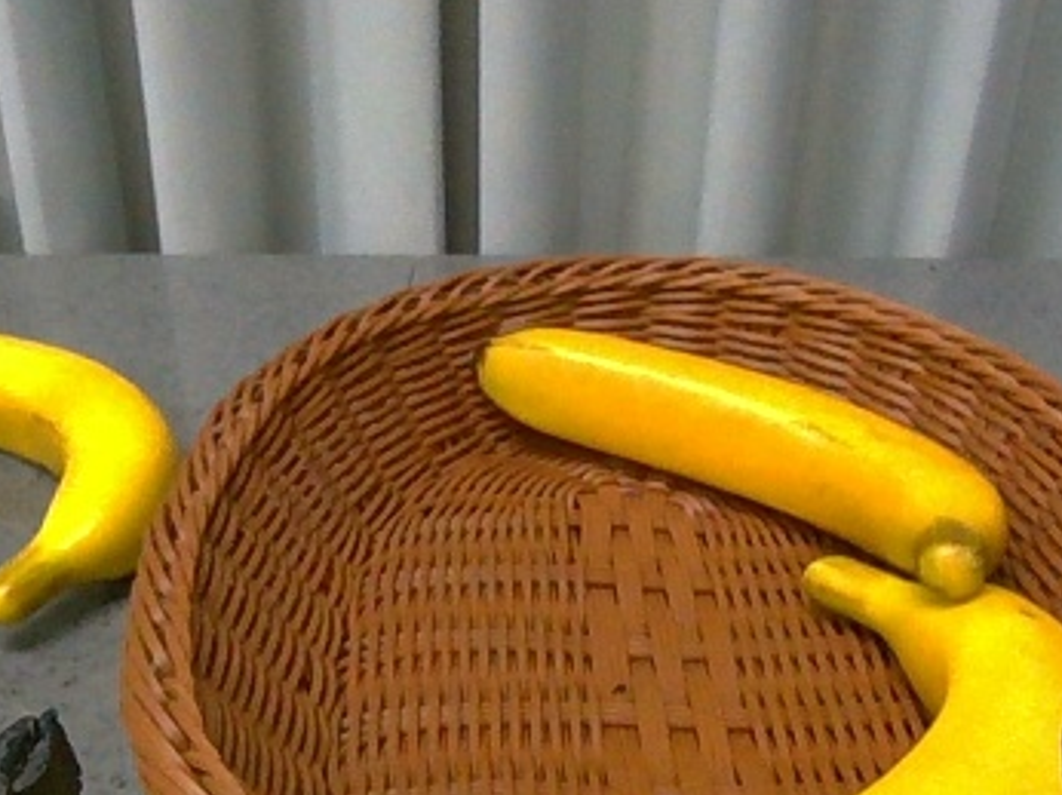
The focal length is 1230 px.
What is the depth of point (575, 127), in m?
0.64
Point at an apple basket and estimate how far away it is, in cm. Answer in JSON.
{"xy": [483, 689], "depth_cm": 32.8}
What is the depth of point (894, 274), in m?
0.62
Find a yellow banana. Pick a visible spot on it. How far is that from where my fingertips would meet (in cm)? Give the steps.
Where the fingertips would meet: pixel (530, 746), depth ≈ 10.0 cm
Yellow banana: pixel (784, 443), depth ≈ 37.5 cm
Ahead = object depth − fingertip depth = 37.5 − 10.0 = 27.5 cm
Right of the fingertips ≈ 9.9 cm
Down from the fingertips ≈ -3.1 cm
Distance = √(ahead² + right² + down²) = √(27.5² + 9.9² + (-3.1)²) = 29.4 cm
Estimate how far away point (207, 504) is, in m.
0.31
